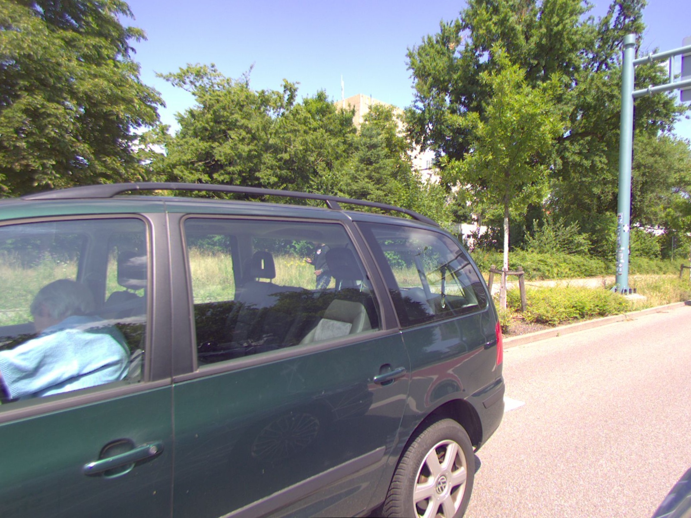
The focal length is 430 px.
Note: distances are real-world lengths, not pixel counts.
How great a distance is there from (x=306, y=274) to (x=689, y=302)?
51.7ft

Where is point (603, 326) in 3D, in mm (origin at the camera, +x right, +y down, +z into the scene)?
(5492, 1380, 8948)

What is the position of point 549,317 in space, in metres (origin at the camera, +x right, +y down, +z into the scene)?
(4.16, 1.14, 8.61)

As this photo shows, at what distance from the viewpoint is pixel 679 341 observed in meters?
7.37

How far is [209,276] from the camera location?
173 centimetres

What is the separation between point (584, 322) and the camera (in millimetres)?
8875

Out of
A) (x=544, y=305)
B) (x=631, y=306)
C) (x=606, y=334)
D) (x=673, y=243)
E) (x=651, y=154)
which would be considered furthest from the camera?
(x=673, y=243)

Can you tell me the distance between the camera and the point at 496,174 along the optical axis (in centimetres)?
870

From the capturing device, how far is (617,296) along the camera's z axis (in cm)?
1087

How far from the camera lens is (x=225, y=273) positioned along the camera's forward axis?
168 cm

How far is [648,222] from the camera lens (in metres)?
38.9

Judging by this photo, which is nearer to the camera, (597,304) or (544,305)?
(544,305)

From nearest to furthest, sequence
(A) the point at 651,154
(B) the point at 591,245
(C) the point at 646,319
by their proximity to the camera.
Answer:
1. (C) the point at 646,319
2. (B) the point at 591,245
3. (A) the point at 651,154

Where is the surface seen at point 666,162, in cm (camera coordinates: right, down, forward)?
(2430, -706, 3157)

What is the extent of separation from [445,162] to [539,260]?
14.4 meters

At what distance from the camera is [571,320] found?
9.15 m

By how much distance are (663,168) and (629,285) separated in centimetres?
2326

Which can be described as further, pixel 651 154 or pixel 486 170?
pixel 651 154

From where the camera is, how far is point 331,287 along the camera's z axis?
3.60m

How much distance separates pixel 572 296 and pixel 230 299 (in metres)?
8.83

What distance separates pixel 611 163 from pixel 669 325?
56.5 ft

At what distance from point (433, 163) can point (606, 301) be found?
5.36 meters

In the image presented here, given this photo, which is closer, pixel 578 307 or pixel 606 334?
pixel 606 334
